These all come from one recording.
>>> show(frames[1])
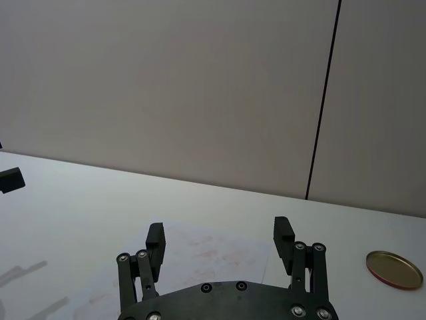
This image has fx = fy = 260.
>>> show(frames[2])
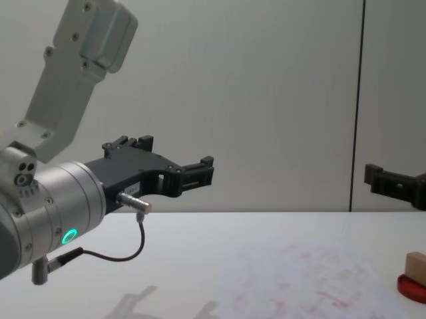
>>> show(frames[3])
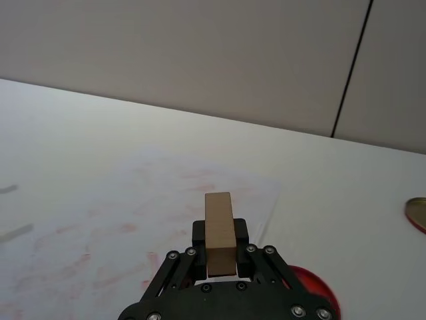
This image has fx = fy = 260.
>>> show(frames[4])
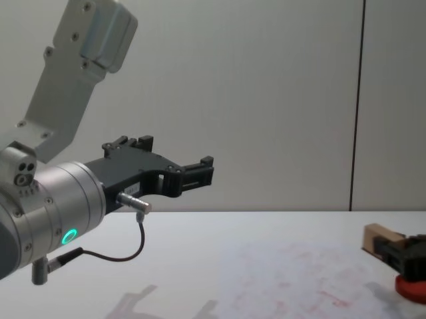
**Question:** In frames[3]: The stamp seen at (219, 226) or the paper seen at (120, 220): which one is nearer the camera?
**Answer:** the stamp

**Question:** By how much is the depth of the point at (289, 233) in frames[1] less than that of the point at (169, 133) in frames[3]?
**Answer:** 11.3 inches

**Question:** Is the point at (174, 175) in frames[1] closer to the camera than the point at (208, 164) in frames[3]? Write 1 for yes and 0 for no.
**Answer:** 0

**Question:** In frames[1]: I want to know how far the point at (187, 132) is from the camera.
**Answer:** roughly 21.6 inches

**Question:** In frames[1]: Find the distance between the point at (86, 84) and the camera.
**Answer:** roughly 22.9 inches

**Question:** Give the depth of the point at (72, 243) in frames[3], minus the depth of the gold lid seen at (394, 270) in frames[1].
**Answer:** -4.0 inches

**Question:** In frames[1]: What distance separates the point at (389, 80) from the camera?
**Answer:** roughly 16.1 inches

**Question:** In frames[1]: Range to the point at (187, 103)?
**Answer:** roughly 20.7 inches

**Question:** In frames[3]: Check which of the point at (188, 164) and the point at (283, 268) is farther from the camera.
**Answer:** the point at (188, 164)

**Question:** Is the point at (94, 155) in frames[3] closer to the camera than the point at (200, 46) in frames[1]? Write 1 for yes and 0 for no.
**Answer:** 1

